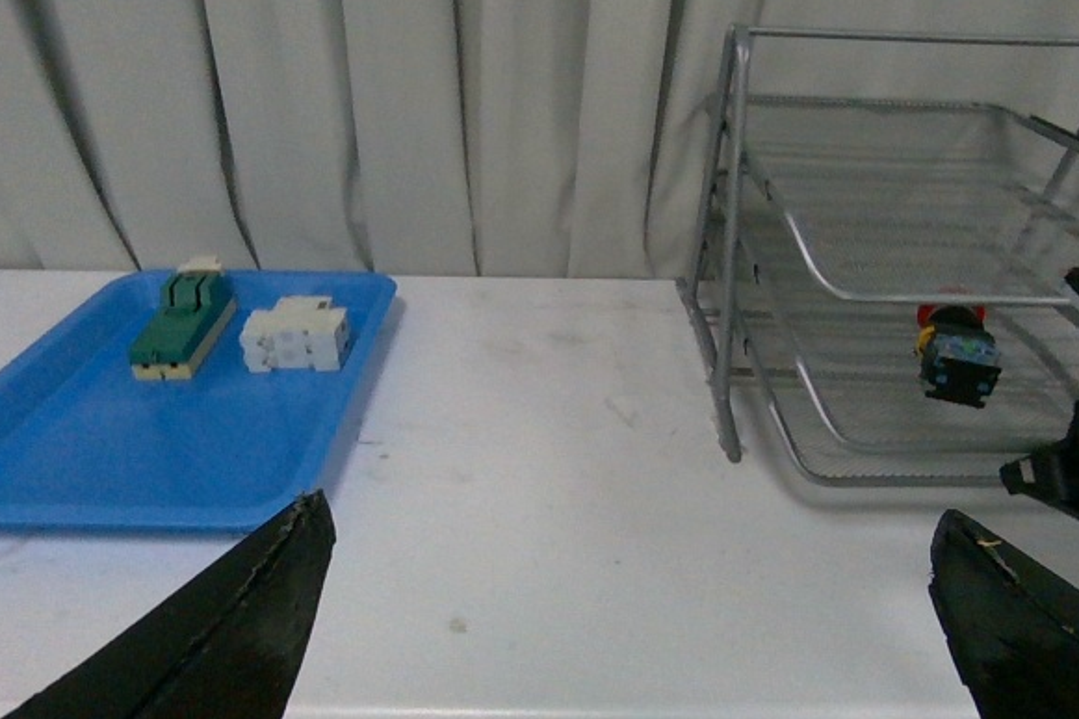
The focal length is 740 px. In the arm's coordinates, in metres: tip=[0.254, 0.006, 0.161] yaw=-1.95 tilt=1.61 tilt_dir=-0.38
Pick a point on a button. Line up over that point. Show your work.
Button: at (957, 357)
Where the gripper would land: below the picture
Gap right in the picture ≈ 0.235 m
Gap up in the picture ≈ 0.305 m
Picture right, in the arm's axes = (cos(yaw), sin(yaw)) = (cos(-1.95), sin(-1.95)) = (-0.370, -0.929)
Picture up, in the arm's axes = (-sin(yaw), cos(yaw)) = (0.929, -0.370)
Move = gap right × picture right + gap up × picture up = 0.235 × (-0.370, -0.929) + 0.305 × (0.929, -0.370) = (0.196, -0.331) m
Target = tip + move = (0.254, 0.006) + (0.196, -0.331) = (0.450, -0.325) m
Length of the move = √(0.196² + (-0.331)²) = 0.385 m
Lined up to begin with (within 0.02 m)? 0.385 ≥ 0.02, so no
